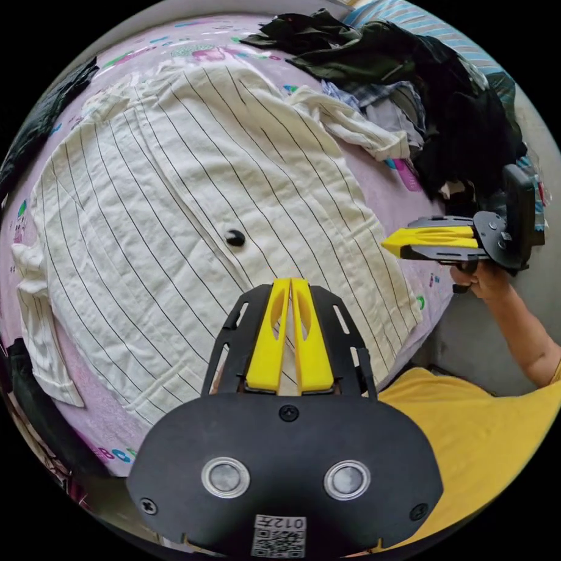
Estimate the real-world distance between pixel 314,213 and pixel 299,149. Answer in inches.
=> Approx. 3.9 inches
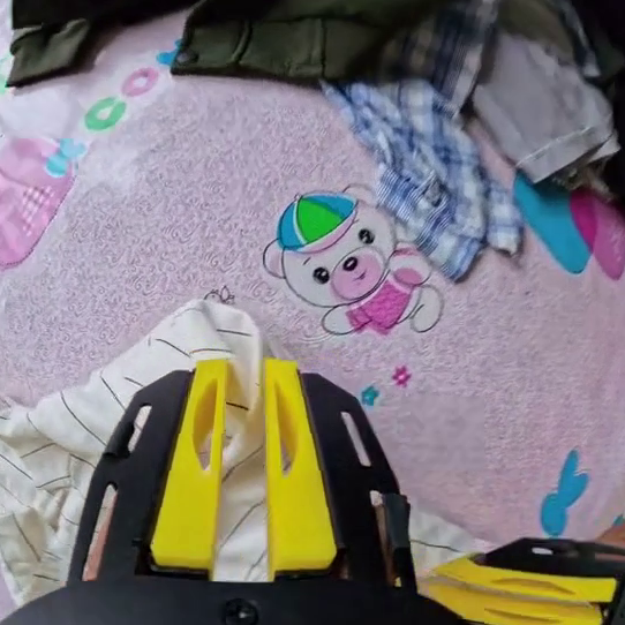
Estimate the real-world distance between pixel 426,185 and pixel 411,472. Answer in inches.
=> Approx. 8.3 inches
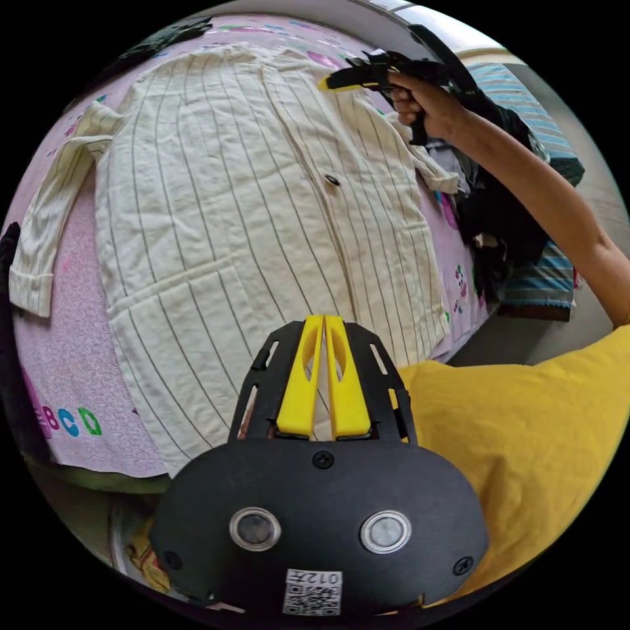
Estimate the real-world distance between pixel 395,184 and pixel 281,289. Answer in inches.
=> Approx. 10.6 inches
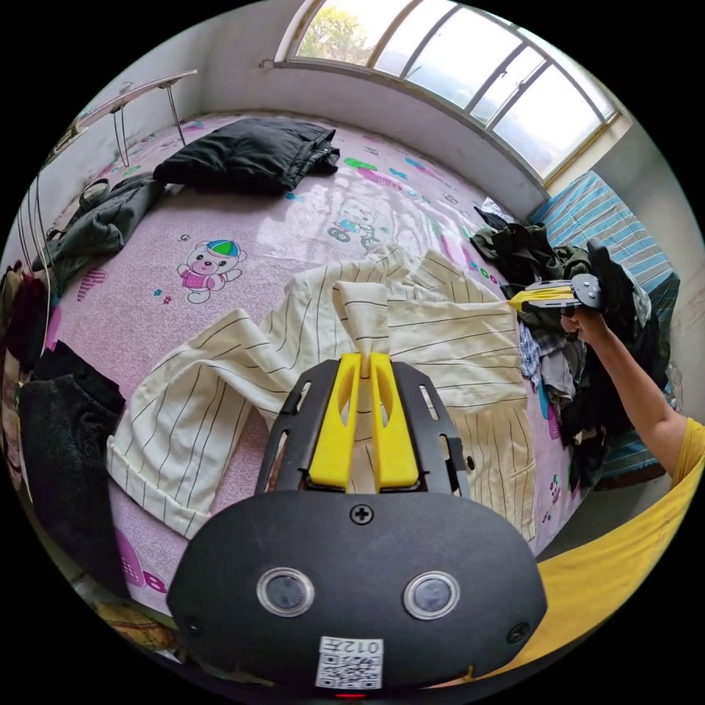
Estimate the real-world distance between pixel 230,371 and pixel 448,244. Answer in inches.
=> Approx. 23.1 inches
